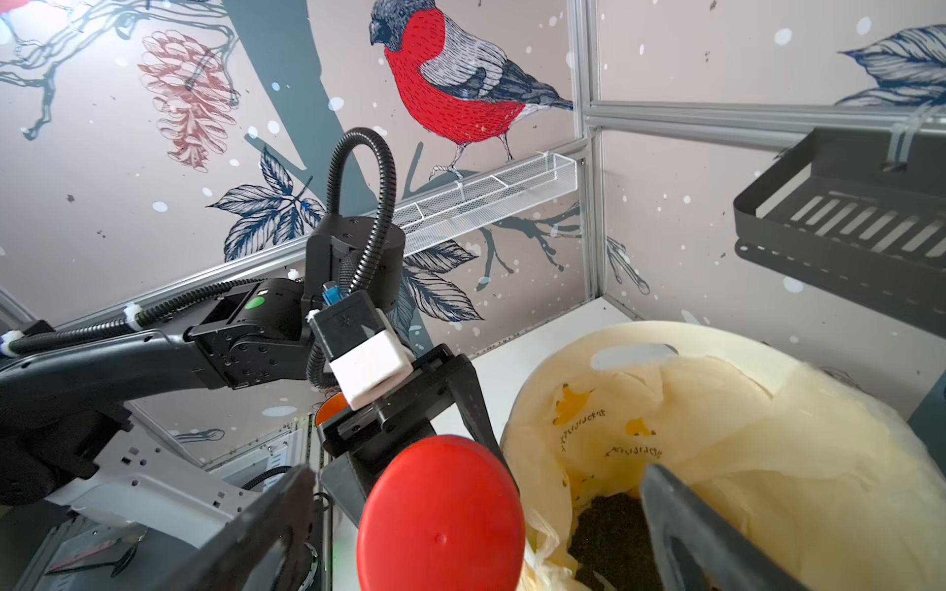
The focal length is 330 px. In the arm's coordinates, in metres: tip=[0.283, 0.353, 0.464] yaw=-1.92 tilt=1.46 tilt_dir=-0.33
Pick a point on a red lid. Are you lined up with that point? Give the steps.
Red lid: at (441, 532)
Where the gripper would land if it went straight down: (504, 563)
Error right in the image ≈ -0.021 m
Error up in the image ≈ 0.006 m
Image right, in the arm's axes = (cos(yaw), sin(yaw)) = (cos(-1.92), sin(-1.92)) = (-0.342, -0.940)
Image up, in the arm's axes = (-sin(yaw), cos(yaw)) = (0.940, -0.342)
Move = error right × image right + error up × image up = -0.021 × (-0.342, -0.940) + 0.006 × (0.940, -0.342) = (0.013, 0.018) m
Goal = tip + move = (0.283, 0.353) + (0.013, 0.018) = (0.296, 0.371) m
Length of the move = √(0.013² + 0.018²) = 0.022 m
Lined up (within 0.02 m)? 0.022 ≥ 0.02, so no
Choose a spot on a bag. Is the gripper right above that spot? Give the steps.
Bag: at (799, 456)
Where the gripper would land if it went straight down: (504, 563)
Error right in the image ≈ 0.226 m
Error up in the image ≈ 0.105 m
Image right, in the arm's axes = (cos(yaw), sin(yaw)) = (cos(-1.92), sin(-1.92)) = (-0.342, -0.940)
Image up, in the arm's axes = (-sin(yaw), cos(yaw)) = (0.940, -0.342)
Move = error right × image right + error up × image up = 0.226 × (-0.342, -0.940) + 0.105 × (0.940, -0.342) = (0.021, -0.248) m
Goal = tip + move = (0.283, 0.353) + (0.021, -0.248) = (0.304, 0.105) m
Length of the move = √(0.021² + (-0.248)²) = 0.249 m
Lined up (within 0.02 m)? 0.249 ≥ 0.02, so no
